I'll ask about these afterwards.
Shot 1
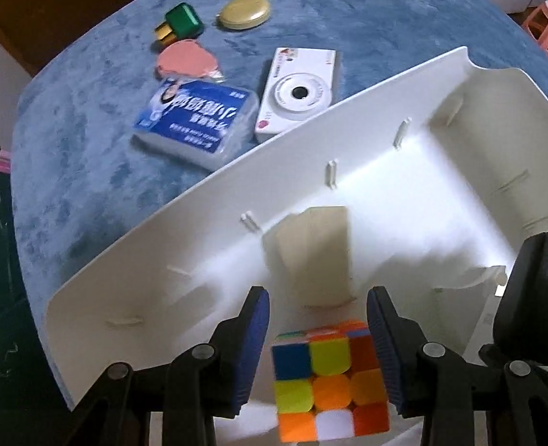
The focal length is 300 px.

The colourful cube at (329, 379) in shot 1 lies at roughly 122 millimetres from the camera.
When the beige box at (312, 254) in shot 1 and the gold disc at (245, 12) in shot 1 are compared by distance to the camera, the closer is the beige box.
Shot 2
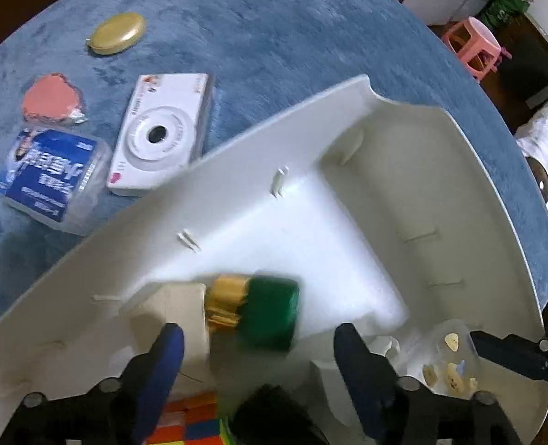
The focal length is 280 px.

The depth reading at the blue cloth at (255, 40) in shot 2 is 206 millimetres.
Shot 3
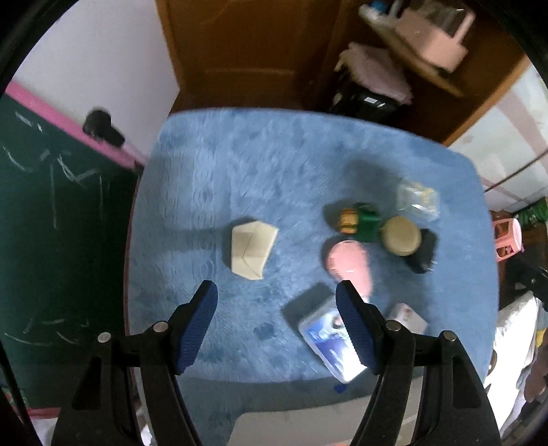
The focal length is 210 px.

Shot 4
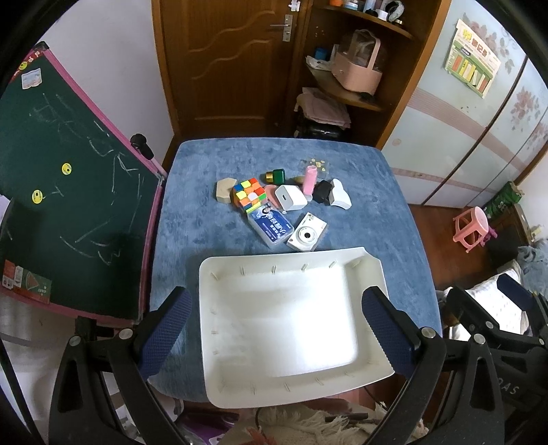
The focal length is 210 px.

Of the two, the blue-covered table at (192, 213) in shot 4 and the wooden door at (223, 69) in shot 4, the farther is the wooden door.
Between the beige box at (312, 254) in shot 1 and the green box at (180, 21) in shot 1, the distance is 250 millimetres.
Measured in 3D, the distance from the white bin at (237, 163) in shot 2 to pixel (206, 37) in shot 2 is 174 millimetres.
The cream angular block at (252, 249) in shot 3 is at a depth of 208 millimetres.
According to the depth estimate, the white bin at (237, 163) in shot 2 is 105 millimetres from the camera.
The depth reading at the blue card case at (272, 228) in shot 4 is 418 millimetres.
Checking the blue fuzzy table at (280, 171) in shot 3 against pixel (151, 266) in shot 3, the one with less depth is pixel (151, 266) in shot 3.
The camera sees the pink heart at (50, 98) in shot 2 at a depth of 158 millimetres.
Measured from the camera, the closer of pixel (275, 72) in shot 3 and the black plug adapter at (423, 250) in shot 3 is the black plug adapter at (423, 250) in shot 3.
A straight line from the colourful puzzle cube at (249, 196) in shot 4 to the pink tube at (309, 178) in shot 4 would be 131 millimetres long.
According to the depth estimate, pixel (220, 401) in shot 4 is 231 millimetres from the camera.
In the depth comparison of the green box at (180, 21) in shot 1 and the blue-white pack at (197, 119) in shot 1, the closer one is the blue-white pack.
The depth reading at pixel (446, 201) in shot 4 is 1405 millimetres.
